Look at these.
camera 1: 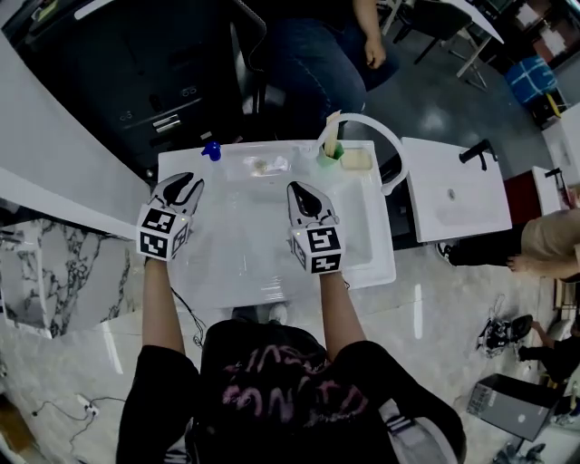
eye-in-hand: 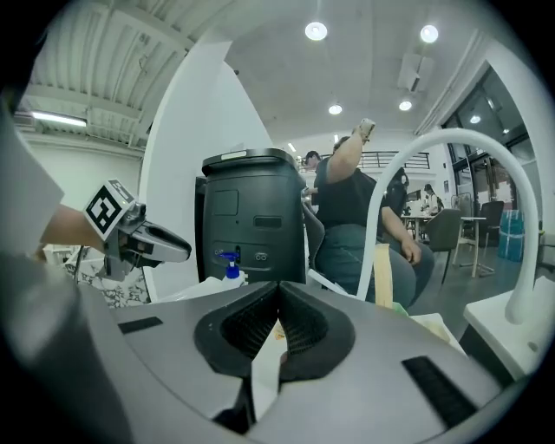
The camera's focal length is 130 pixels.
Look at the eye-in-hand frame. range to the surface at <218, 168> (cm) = 62.8
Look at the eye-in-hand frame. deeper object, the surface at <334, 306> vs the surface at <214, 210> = surface at <214, 210>
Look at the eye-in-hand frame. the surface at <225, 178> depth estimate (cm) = 62.9
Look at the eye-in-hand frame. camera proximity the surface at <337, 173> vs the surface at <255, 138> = surface at <337, 173>
